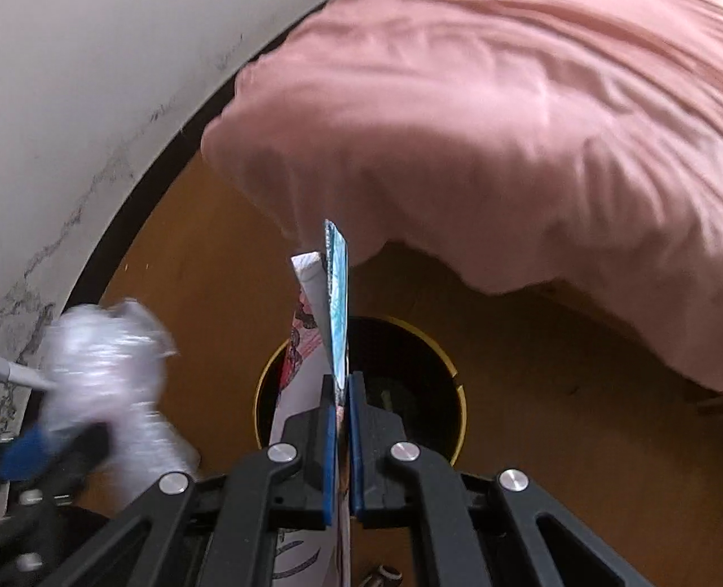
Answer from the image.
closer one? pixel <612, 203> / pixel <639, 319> pixel <612, 203>
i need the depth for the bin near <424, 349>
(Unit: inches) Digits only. 15.8
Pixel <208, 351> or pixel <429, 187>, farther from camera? pixel <208, 351>
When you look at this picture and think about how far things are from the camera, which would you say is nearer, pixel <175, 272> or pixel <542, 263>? pixel <542, 263>
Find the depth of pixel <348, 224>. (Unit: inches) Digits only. 14.2
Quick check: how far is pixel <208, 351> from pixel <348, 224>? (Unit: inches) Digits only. 19.7
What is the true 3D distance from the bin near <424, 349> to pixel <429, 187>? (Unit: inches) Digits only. 7.8
